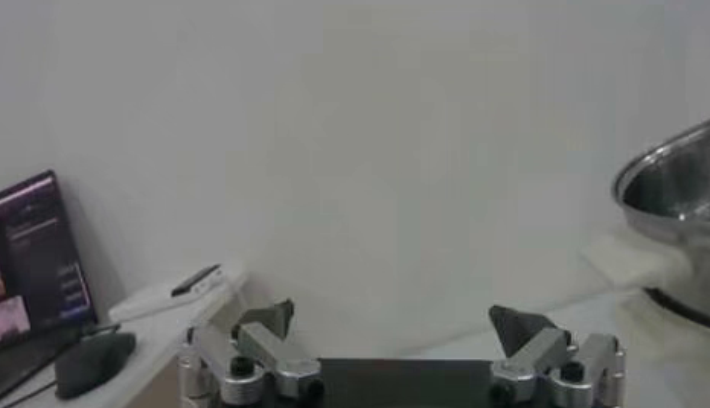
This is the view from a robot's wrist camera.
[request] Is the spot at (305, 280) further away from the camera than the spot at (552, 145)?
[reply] yes
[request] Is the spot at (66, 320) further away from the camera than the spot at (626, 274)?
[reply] yes
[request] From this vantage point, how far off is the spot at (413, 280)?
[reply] 72.6 cm
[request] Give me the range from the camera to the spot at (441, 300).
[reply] 72.3 cm
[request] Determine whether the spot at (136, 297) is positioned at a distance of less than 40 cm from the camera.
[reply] no
